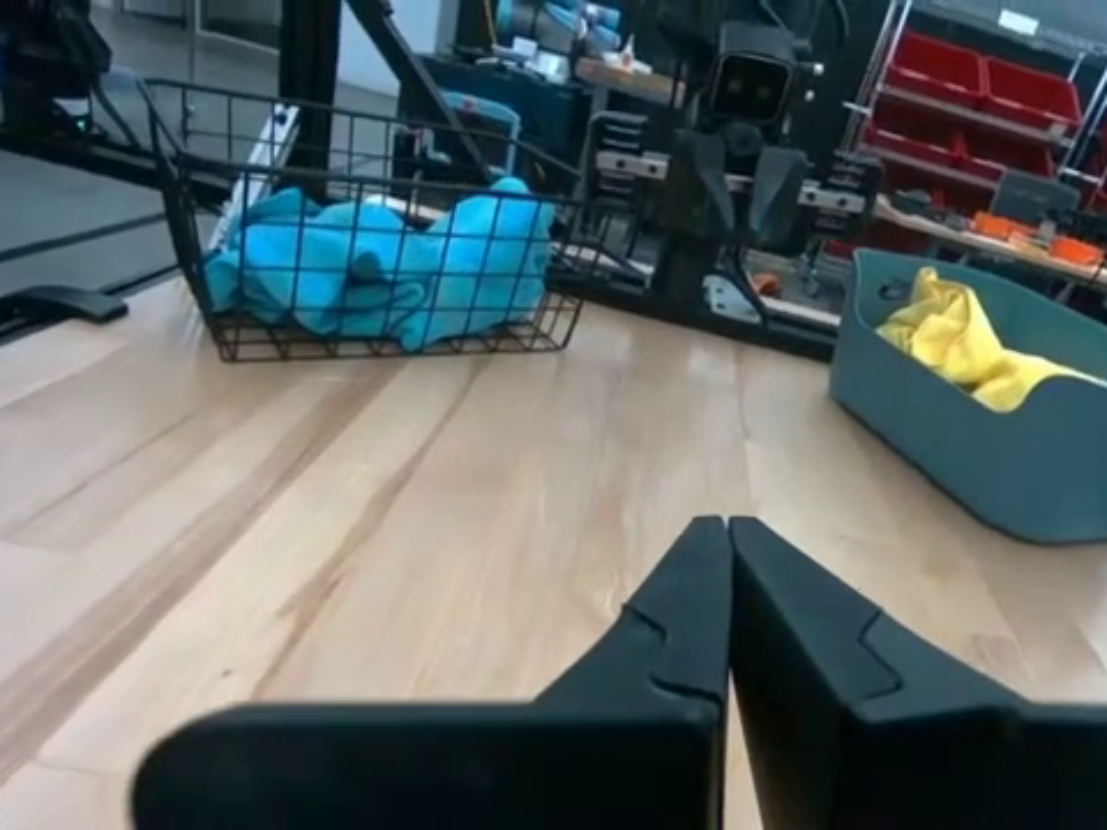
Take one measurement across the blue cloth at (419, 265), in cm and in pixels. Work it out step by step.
True span ≈ 22.0 cm
Opposite edges: (206, 277), (546, 259)
Span in the image = √((546 - 206)² + (277 - 259)²) = 340 px
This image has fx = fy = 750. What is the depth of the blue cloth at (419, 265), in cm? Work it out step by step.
Distance from the camera = focal length × true span / span in the image = 750 × 22.0 / 340 = 48.5 cm
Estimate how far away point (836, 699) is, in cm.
6.0
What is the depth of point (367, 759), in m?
0.04
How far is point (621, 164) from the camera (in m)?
0.47
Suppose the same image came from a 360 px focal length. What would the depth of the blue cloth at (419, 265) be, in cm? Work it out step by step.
Distance from the camera = focal length × true span / span in the image = 360 × 22.0 / 340 = 23.3 cm
